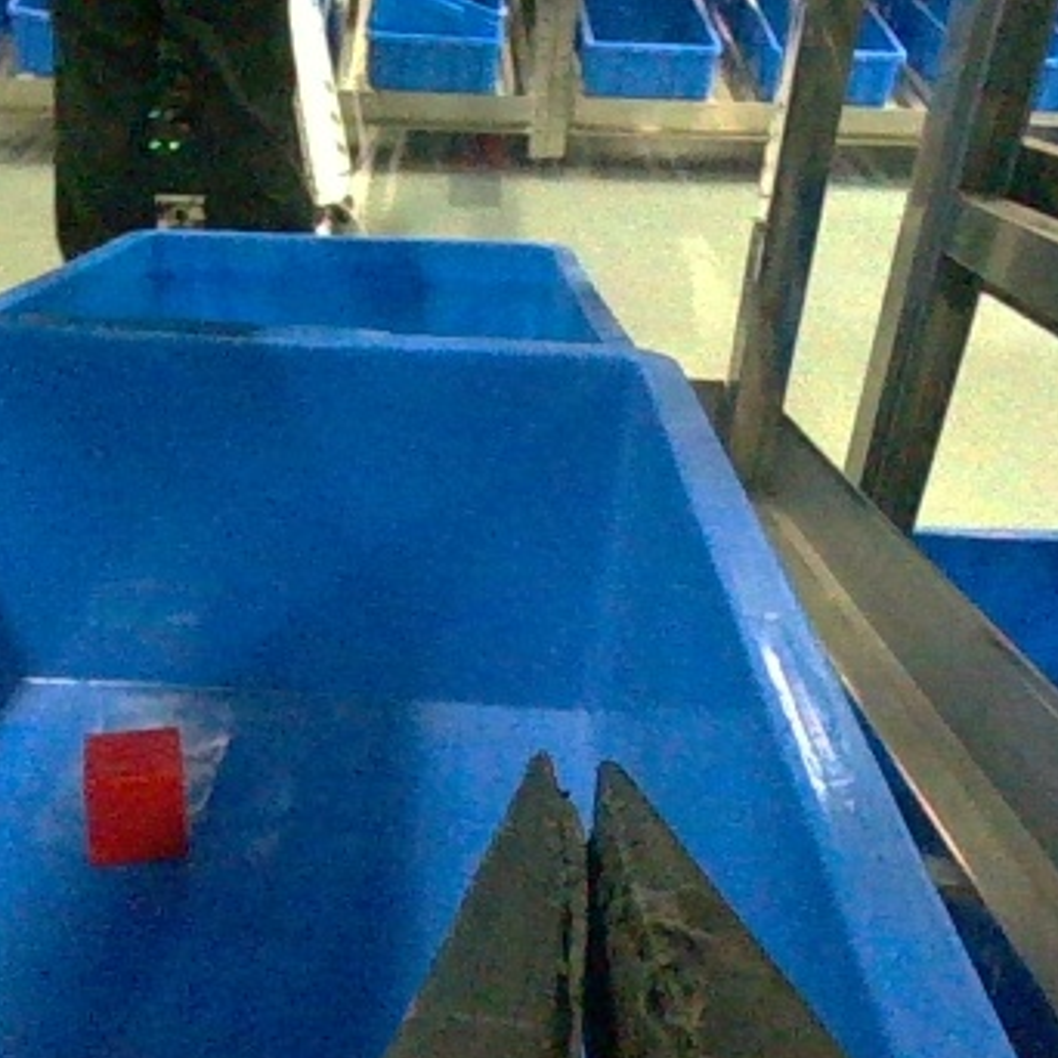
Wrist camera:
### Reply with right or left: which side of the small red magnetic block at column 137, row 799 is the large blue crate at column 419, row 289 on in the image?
Right

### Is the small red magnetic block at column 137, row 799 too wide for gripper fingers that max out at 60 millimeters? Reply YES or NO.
NO

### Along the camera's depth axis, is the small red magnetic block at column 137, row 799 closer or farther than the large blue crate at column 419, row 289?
Closer

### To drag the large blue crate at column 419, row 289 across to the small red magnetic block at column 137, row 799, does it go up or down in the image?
Down

